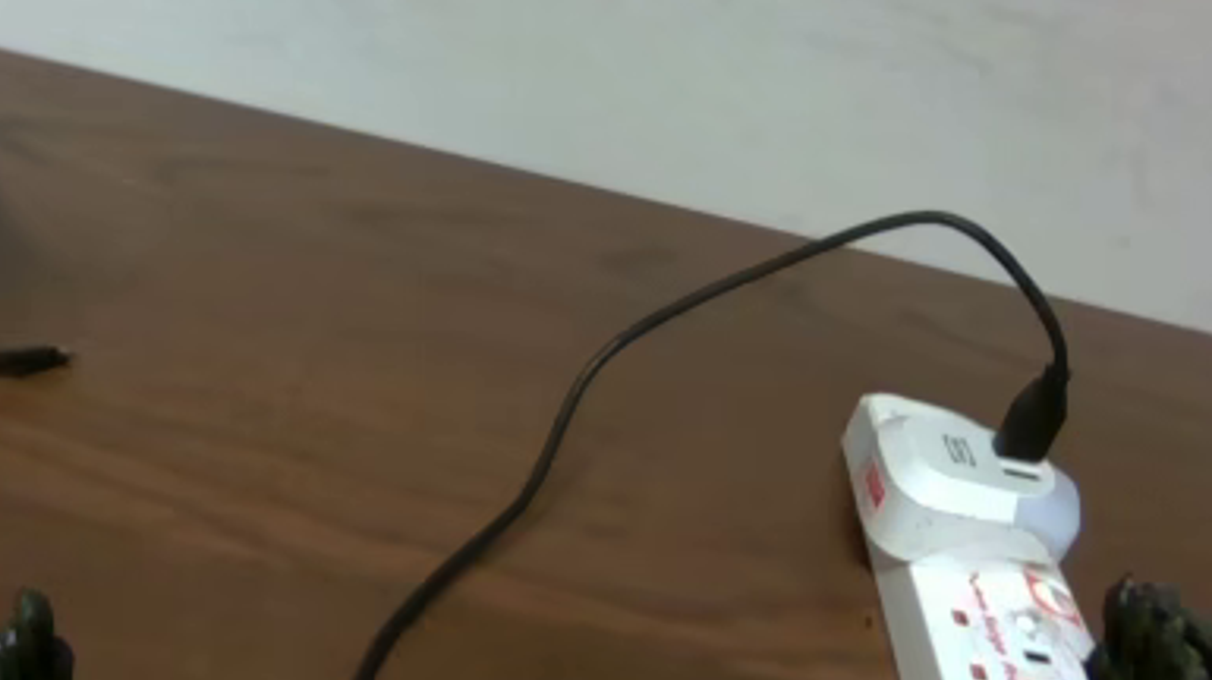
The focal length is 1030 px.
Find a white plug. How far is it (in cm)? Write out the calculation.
Position in the image: (971, 514)
Opposite edges: (903, 676), (1083, 631)
Span in pixels = √((1083 - 903)² + (676 - 631)²) = 186 px
Physical span ≈ 5.9 cm
Depth = focal length · physical span / span in pixels = 1030 · 5.9 / 186 = 32.7 cm
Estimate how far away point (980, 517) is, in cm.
33.9
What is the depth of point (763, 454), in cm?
41.8
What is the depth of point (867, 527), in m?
0.368
